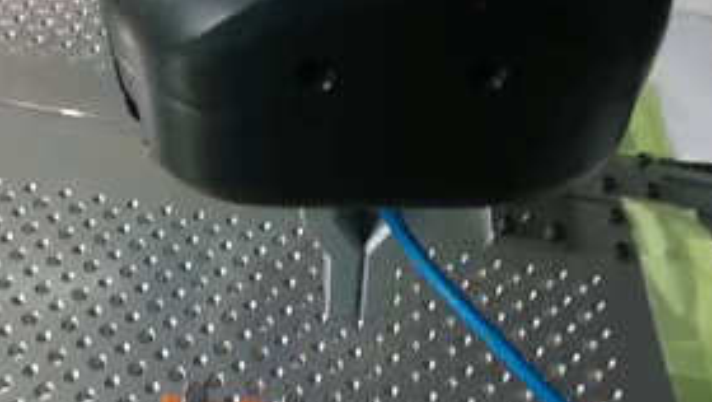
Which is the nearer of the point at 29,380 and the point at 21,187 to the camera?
the point at 29,380

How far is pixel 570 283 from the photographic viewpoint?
0.466 m

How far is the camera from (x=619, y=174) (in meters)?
0.544

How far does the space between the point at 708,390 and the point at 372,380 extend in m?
0.185

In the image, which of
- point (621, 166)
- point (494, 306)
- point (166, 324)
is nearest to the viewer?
point (166, 324)

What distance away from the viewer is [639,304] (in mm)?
465

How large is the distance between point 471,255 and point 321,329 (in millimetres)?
110

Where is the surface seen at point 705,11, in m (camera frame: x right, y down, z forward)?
(0.304, -0.164, 0.717)

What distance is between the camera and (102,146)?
480 mm

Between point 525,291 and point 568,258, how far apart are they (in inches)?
1.69

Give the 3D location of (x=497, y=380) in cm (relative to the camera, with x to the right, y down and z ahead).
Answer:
(7.5, 9.5, 41.0)

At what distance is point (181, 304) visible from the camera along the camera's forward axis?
16.05 inches

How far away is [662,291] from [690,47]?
0.282m

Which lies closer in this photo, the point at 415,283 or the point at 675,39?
the point at 415,283

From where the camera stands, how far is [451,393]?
1.309 ft

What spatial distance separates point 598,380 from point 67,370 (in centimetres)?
27.9

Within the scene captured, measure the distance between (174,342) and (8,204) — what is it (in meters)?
0.134

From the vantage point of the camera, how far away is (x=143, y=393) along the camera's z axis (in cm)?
36.8

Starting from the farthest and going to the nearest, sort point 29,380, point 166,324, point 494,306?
point 494,306
point 166,324
point 29,380

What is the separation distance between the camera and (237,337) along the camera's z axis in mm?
401

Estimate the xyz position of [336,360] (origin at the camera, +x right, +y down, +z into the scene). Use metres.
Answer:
(-0.010, 0.083, 0.401)

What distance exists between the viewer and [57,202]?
44.2cm

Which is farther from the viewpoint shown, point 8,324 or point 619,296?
point 619,296
